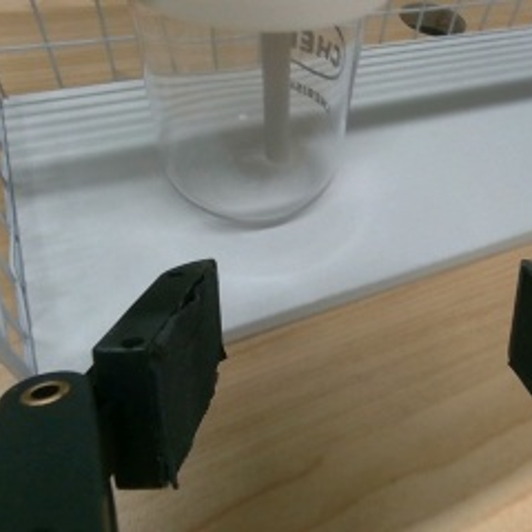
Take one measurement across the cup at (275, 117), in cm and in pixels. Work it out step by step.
Real size: about 6.6 cm
Opposite edges: (152, 107), (344, 123)
Size in the image = sqrt((344 - 152)^2 + (123 - 107)^2) = 193 px
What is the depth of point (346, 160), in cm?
22.1
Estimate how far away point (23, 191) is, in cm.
19.0
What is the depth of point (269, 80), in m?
0.14
